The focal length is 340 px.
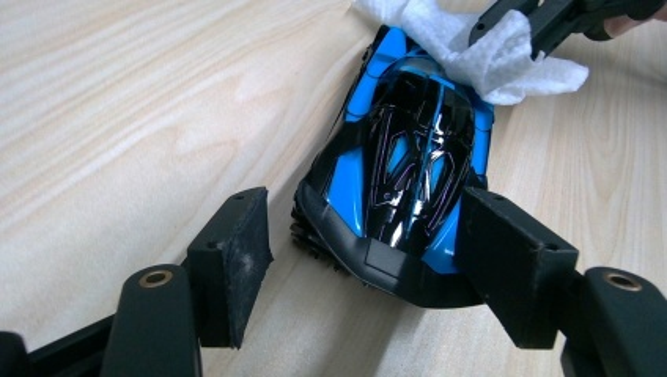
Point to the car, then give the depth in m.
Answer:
(401, 165), 0.117 m

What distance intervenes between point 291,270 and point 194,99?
0.084 meters

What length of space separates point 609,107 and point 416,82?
0.617 feet

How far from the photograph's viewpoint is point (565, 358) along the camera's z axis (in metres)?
0.061

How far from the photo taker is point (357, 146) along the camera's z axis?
119mm

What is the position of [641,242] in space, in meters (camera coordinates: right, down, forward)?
(0.158, 0.028, 0.175)

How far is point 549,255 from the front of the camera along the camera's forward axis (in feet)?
0.210

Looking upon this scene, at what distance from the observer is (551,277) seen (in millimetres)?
65

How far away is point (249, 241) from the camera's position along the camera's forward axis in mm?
79

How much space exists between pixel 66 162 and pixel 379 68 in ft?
0.410

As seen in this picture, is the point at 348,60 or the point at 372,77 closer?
the point at 372,77

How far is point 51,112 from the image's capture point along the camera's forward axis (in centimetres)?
12.4

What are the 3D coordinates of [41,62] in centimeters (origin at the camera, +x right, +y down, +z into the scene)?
(-11.5, -5.0, 13.4)

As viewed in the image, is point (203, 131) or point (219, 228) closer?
point (219, 228)

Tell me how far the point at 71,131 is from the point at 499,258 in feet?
0.476

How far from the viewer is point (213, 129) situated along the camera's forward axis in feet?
0.458

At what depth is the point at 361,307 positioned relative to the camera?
11.9 centimetres

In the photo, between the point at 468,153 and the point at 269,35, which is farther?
the point at 269,35
